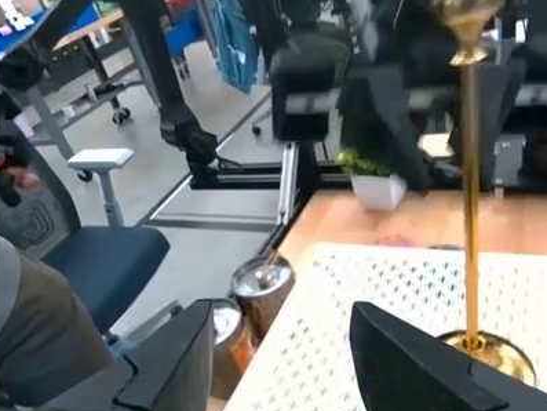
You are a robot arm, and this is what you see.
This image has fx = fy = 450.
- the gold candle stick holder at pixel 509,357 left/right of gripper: Right.
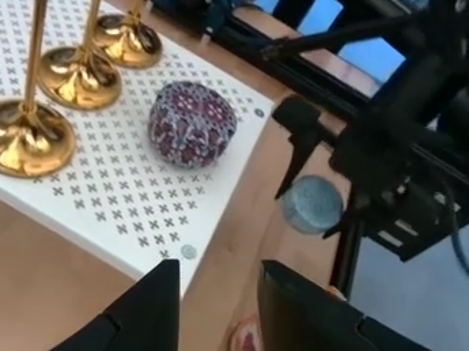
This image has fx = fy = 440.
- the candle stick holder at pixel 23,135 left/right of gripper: Left.
